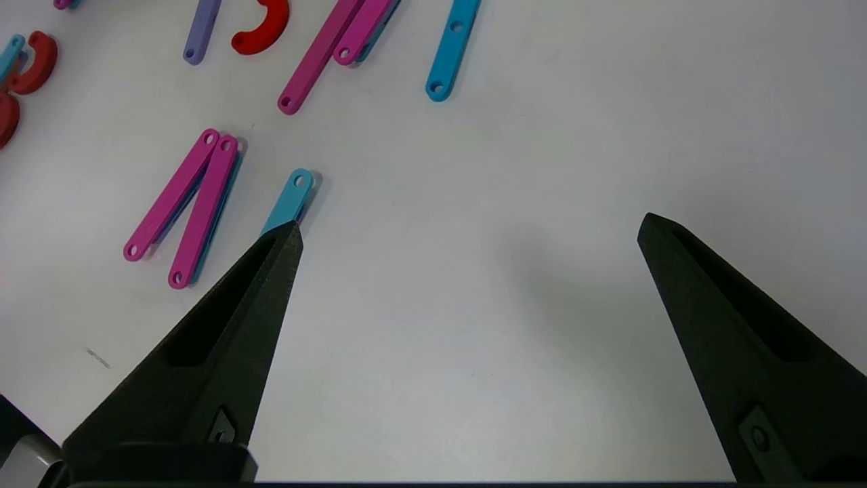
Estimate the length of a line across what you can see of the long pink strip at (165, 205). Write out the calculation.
True size: about 13.2 cm
Endpoints: (129, 260), (217, 131)
Apparent size = sqrt((217 - 129)^2 + (260 - 131)^2) = 156 px
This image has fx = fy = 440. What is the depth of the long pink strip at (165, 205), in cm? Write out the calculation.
Depth = focal length * true size / apparent size = 440 * 13.2 / 156 = 37.2 cm
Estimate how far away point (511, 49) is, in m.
0.316
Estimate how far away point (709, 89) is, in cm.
27.1
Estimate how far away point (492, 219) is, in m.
0.292
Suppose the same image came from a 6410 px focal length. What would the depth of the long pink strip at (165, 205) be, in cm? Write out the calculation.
Depth = focal length * true size / apparent size = 6410 * 13.2 / 156 = 542.4 cm
